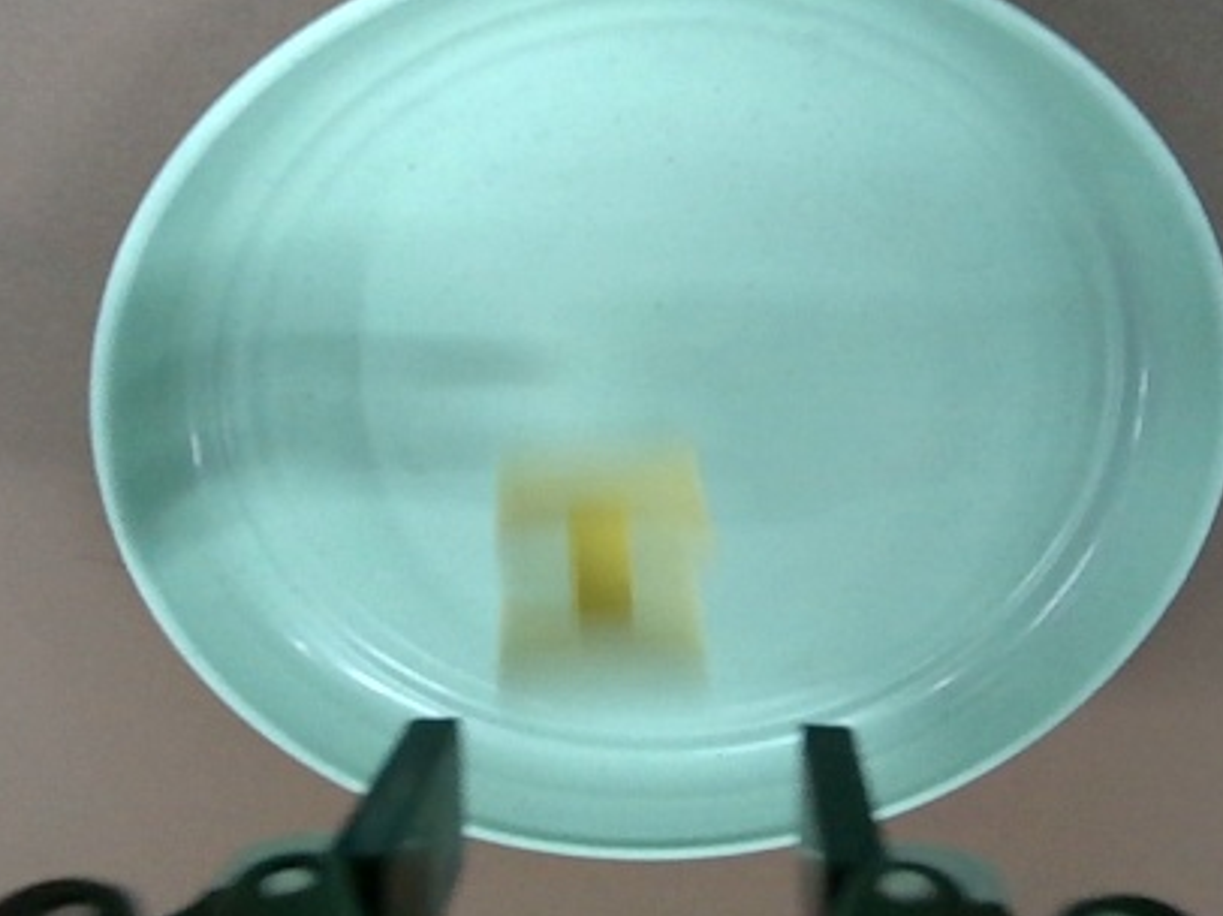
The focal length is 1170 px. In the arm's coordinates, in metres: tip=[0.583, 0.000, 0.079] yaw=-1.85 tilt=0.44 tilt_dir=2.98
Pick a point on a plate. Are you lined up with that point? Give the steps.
Plate: at (724, 245)
Where the gripper would land: (625, 491)
Gap right in the image ≈ 0.020 m
Gap up in the image ≈ 0.053 m
Image right, in the arm's axes = (cos(yaw), sin(yaw)) = (cos(-1.85), sin(-1.85)) = (-0.276, -0.961)
Image up, in the arm's axes = (-sin(yaw), cos(yaw)) = (0.961, -0.276)
Move = gap right × image right + gap up × image up = 0.020 × (-0.276, -0.961) + 0.053 × (0.961, -0.276) = (0.045, -0.034) m
Goal = tip + move = (0.583, 0.000) + (0.045, -0.034) = (0.628, -0.034) m
Distance to move = √(0.045² + (-0.034)²) = 0.056 m
Lined up (within 0.02 m)? 0.056 ≥ 0.02, so no
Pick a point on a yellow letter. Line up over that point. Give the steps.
Yellow letter: at (600, 567)
Where the gripper would land: (625, 491)
Gap right in the image ≈ -0.006 m
Gap up in the image ≈ -0.019 m
Image right, in the arm's axes = (cos(yaw), sin(yaw)) = (cos(-1.85), sin(-1.85)) = (-0.276, -0.961)
Image up, in the arm's axes = (-sin(yaw), cos(yaw)) = (0.961, -0.276)
Move = gap right × image right + gap up × image up = -0.006 × (-0.276, -0.961) + (-0.019) × (0.961, -0.276) = (-0.017, 0.011) m
Goal = tip + move = (0.583, 0.000) + (-0.017, 0.011) = (0.566, 0.011) m
Distance to move = √((-0.017)² + 0.011²) = 0.02025 m
Lined up before moving (within 0.02 m)? 0.02025 ≥ 0.02, so no
